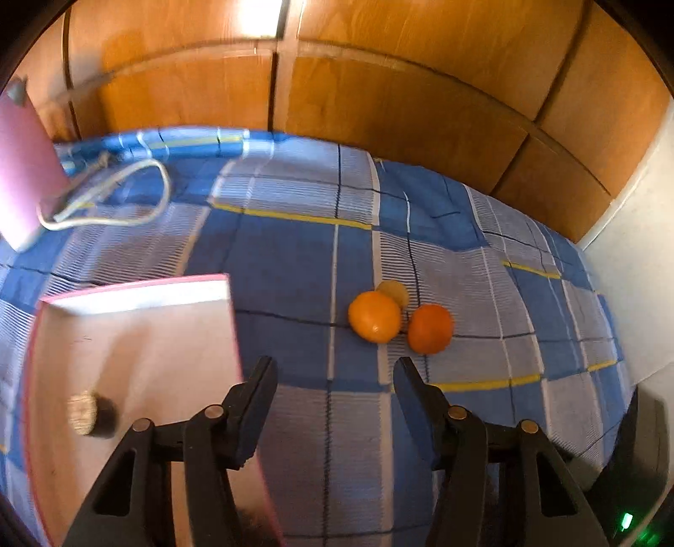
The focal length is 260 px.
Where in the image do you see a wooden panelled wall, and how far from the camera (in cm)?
(379, 97), 26.4 cm

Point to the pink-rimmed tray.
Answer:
(234, 320)

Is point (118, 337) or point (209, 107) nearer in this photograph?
point (118, 337)

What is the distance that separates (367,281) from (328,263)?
3.8 cm

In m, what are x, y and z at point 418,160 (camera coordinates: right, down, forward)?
(0.128, -0.202, 0.344)

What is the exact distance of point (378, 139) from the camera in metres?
0.319

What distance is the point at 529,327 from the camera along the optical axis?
0.705 feet

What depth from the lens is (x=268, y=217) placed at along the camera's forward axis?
0.240 meters

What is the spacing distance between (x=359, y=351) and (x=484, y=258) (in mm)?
184

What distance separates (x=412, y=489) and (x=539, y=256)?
0.379 m

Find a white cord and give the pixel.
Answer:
(127, 198)

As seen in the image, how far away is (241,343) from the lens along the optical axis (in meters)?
0.172

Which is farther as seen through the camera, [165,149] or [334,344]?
[165,149]

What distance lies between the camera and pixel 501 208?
337mm

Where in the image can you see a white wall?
[632,274]

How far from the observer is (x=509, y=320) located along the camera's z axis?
0.225 metres

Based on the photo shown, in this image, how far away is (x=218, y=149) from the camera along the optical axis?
0.295 metres

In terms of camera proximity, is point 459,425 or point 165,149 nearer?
point 459,425

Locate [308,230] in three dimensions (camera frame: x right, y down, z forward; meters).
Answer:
(-0.025, -0.060, 0.241)

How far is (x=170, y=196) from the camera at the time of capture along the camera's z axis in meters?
0.225

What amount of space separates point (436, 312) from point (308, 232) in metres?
0.136
